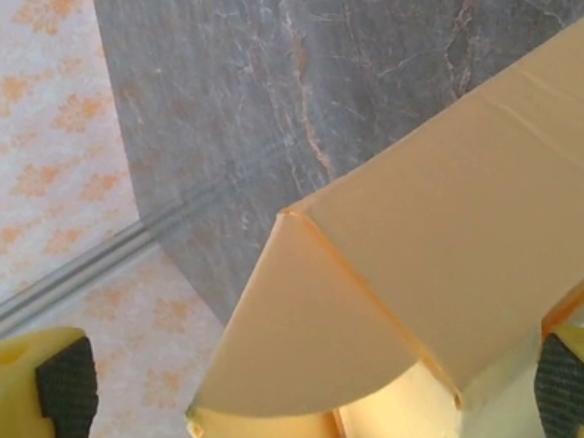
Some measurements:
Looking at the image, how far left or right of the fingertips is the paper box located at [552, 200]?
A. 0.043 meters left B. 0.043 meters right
B
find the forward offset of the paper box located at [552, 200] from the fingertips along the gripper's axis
0.020 meters
